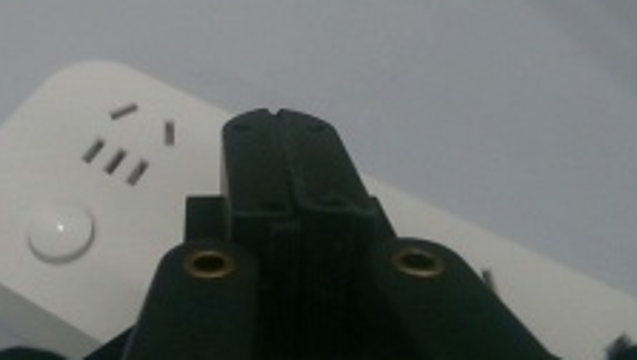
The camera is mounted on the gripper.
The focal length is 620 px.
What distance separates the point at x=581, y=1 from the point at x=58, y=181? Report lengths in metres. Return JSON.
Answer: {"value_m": 0.229}
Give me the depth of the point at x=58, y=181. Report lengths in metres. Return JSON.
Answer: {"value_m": 0.141}
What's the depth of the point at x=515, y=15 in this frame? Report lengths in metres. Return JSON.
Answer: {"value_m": 0.261}
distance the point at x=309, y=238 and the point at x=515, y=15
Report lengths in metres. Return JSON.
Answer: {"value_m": 0.212}
